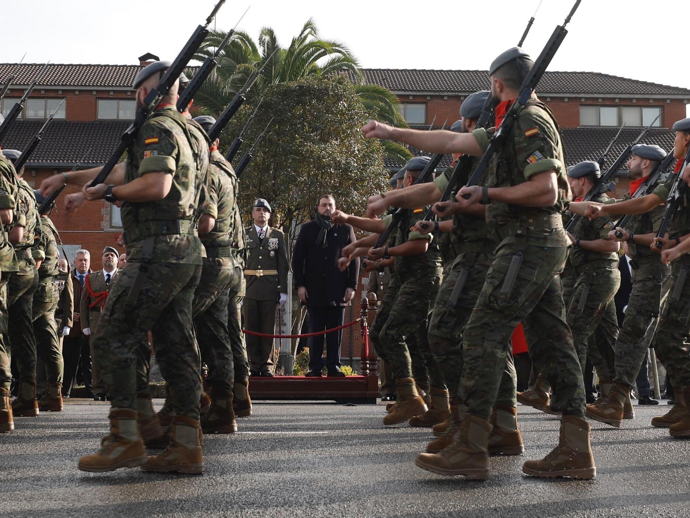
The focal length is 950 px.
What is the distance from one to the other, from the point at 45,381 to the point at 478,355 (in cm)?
717

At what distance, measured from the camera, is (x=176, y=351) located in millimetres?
5180

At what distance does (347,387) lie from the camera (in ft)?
37.1

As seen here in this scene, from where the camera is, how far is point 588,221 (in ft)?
29.5

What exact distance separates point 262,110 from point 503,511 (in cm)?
2190

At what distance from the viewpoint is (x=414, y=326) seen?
7.94 m

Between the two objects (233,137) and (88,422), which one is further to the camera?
(233,137)

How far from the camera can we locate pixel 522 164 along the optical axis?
5014 millimetres

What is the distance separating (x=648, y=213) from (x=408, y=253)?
2.43m

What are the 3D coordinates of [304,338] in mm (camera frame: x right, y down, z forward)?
(-1189, 2327, 27608)

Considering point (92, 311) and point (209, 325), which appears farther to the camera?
point (92, 311)

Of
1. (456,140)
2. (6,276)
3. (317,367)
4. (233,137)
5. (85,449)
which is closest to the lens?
(456,140)

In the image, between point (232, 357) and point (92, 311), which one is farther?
point (92, 311)

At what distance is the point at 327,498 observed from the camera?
4370 mm

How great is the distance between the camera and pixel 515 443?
19.7 ft

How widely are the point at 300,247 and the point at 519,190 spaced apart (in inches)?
304

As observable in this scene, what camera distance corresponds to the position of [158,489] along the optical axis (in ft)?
15.0

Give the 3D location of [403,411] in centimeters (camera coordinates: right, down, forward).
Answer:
(50, 131, 813)

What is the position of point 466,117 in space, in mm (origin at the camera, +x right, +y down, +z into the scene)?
(862, -1007, 6735)

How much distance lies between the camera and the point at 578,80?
4715cm

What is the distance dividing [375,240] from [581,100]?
39095 millimetres

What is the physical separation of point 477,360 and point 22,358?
5074mm

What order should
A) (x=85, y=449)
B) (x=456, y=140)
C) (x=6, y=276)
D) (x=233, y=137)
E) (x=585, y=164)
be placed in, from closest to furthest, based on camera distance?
(x=456, y=140), (x=85, y=449), (x=6, y=276), (x=585, y=164), (x=233, y=137)
